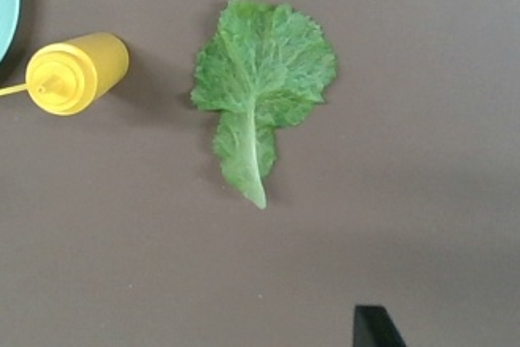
how far to the green lettuce leaf from gripper tips in each direction
Report lengths in cm. Roughly is fine.
5 cm right / 4 cm up / 36 cm forward
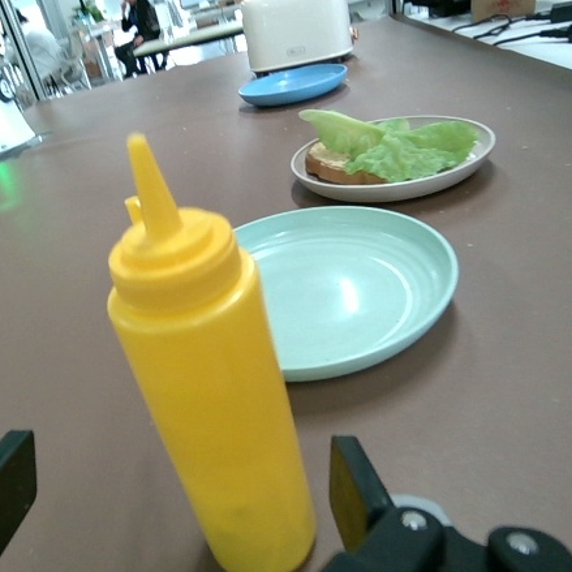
how far to the mint-green plate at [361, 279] from gripper tips in each direction
Report lengths in cm. Roughly is fine.
11 cm right / 2 cm up / 20 cm forward
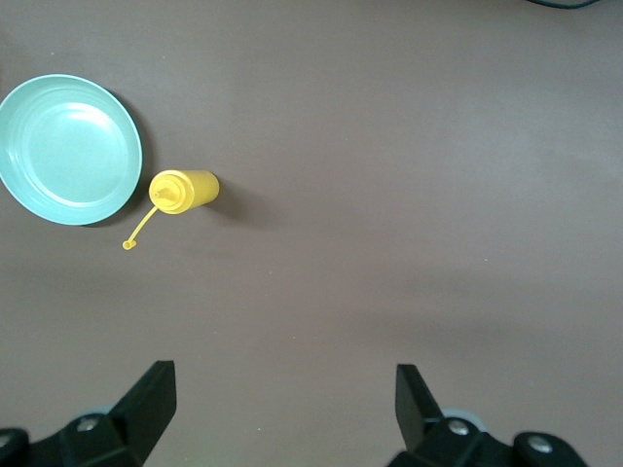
how far to the yellow squeeze bottle from gripper tips in each direction
Report lengths in cm. Roughly is fine.
13 cm left / 8 cm up / 25 cm forward
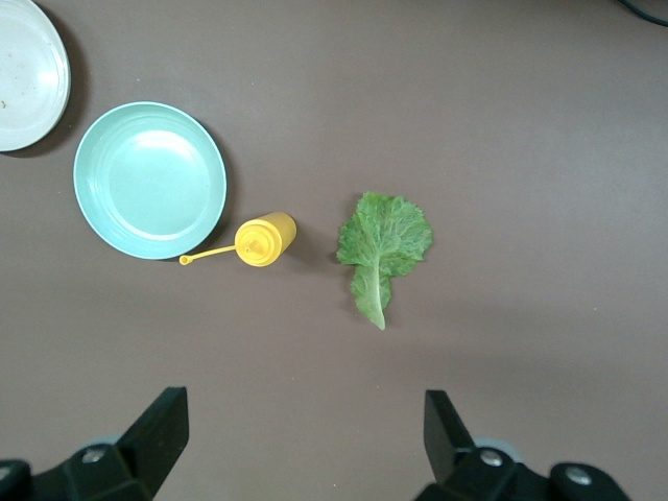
how far to the leaf from gripper tips in each direction
Report lengths in cm. Roughly is fine.
8 cm right / 3 cm up / 36 cm forward
